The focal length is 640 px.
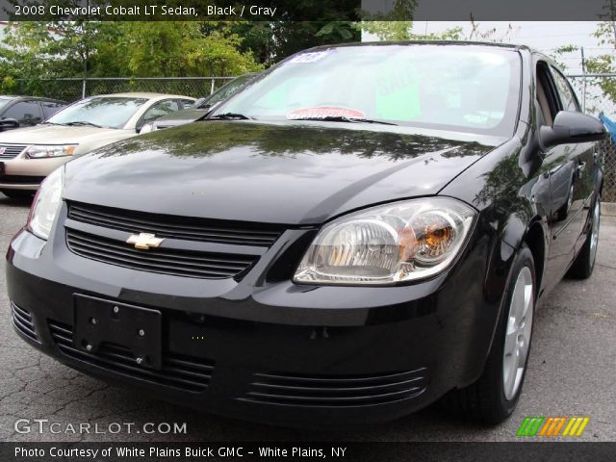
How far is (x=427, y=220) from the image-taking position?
196 cm

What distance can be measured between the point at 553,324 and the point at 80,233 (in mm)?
2794

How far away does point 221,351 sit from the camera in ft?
6.08

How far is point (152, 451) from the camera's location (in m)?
2.20

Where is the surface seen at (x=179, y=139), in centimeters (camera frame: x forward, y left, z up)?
(269, 54, 39)

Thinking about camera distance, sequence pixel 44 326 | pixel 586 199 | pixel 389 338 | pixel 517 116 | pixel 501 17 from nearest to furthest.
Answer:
pixel 389 338 → pixel 44 326 → pixel 517 116 → pixel 586 199 → pixel 501 17

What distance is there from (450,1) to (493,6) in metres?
1.02

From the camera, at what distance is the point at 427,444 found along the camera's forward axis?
2303mm

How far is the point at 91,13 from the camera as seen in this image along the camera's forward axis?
16.5 metres

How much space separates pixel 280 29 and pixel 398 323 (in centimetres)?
2592

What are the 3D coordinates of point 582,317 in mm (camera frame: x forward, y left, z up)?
(3953, -1704, -534)

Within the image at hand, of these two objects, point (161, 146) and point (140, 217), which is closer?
point (140, 217)

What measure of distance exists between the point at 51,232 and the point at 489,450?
1752 millimetres

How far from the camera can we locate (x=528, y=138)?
2.69m

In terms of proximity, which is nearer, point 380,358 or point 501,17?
point 380,358

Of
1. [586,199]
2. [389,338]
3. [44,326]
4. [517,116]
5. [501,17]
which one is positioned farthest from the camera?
[501,17]

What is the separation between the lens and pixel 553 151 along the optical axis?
2.98 m

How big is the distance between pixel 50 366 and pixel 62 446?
0.71 meters

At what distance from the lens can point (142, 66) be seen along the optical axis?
14359 mm

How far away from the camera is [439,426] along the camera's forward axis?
2.41m

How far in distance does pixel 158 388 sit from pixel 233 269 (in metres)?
0.46

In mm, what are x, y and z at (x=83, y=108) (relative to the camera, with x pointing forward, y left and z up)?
(8680, 3061, 1671)

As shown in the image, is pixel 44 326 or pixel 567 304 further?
pixel 567 304
